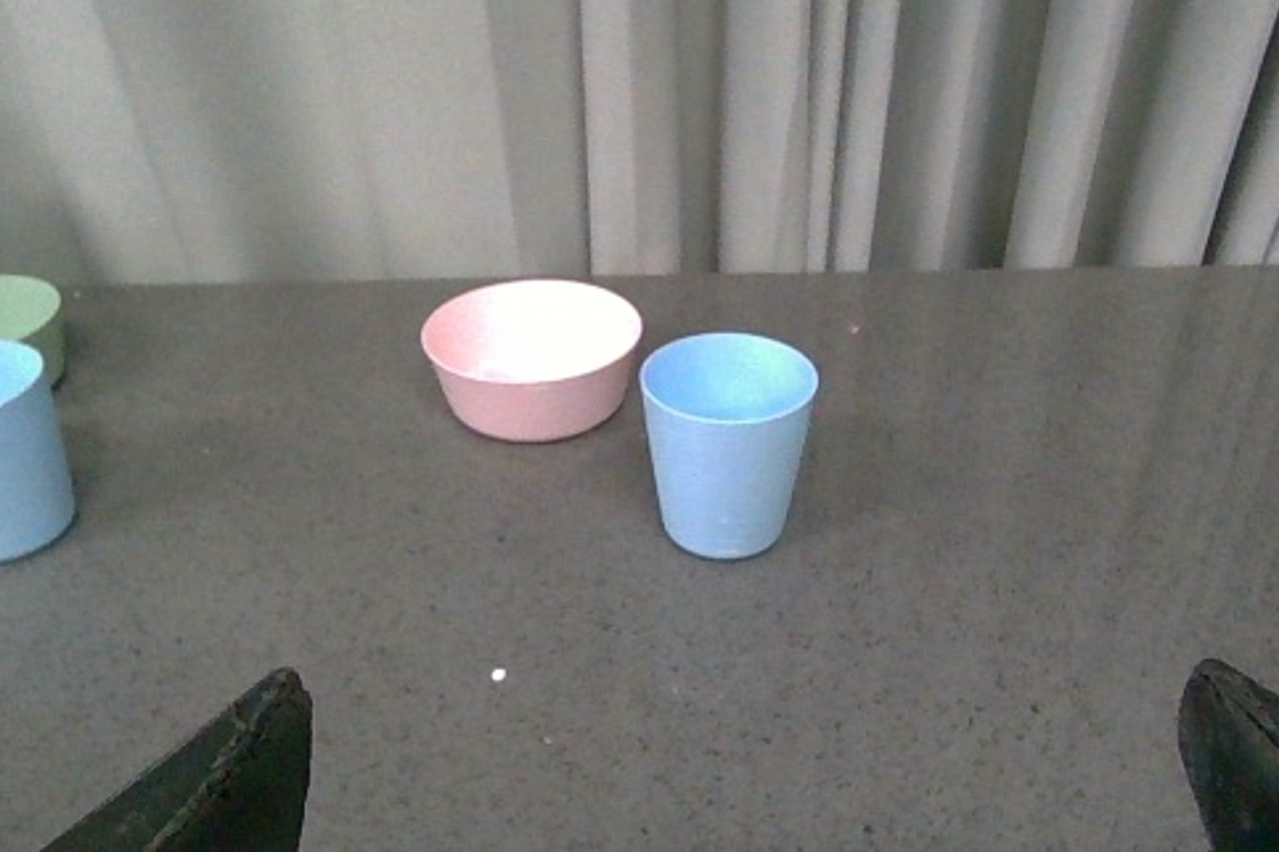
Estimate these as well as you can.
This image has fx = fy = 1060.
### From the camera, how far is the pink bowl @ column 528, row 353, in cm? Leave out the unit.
62.5

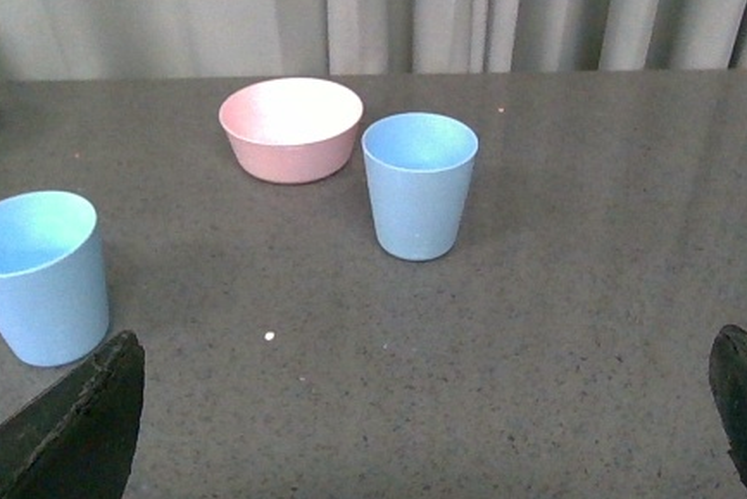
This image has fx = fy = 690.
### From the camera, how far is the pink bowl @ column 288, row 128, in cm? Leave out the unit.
62.5

